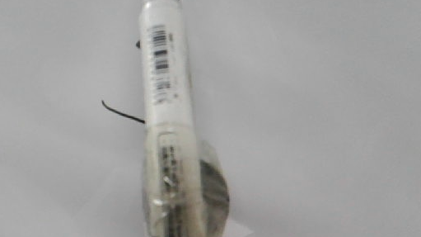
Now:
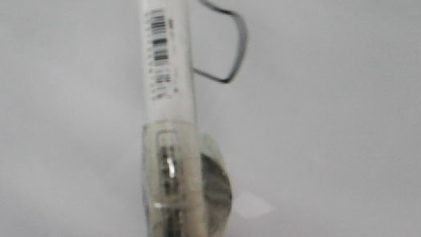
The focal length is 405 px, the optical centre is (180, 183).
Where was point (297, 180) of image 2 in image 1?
[244, 226]
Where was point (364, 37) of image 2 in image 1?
[287, 80]
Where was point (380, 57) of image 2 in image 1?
[305, 99]
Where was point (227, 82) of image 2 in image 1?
hidden
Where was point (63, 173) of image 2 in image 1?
[6, 232]
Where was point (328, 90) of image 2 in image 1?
[260, 134]
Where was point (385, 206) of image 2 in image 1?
out of view
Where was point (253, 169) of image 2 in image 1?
hidden
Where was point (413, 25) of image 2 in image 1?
[334, 65]
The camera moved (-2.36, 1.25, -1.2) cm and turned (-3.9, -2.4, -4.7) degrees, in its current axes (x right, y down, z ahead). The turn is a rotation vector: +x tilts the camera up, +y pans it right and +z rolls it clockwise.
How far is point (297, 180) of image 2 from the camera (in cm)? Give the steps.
Match in image 1: (244, 226)
Lens distortion: small
With the camera's turn undone = (244, 226) rotated by (3.9, 2.4, 4.7) degrees = (258, 204)
Shift in x = 258 − 297 = -39 px
Pixels from centre = 258 − 180 = 78 px
Depth = (focal length × move right − pixels from centre × move ahead) ÷ shift = (405 × (-2.36) − 78 × (-1.2)) ÷ (-39) = (-955.8 − (-93.6)) ÷ (-39) = -862.2 ÷ (-39) = 22.1 cm
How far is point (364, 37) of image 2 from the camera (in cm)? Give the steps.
Match in image 1: (287, 80)
Lens distortion: small
With the camera's turn undone = (287, 80) rotated by (3.9, 2.4, 4.7) degrees = (317, 59)
Shift in x = 317 − 364 = -47 px
Pixels from centre = 317 − 180 = 137 px
Depth = (focal length × move right − pixels from centre × move ahead) ÷ shift = (405 × (-2.36) − 137 × (-1.2)) ÷ (-47) = (-955.8 − (-164.4)) ÷ (-47) = -791.4 ÷ (-47) = 16.8 cm
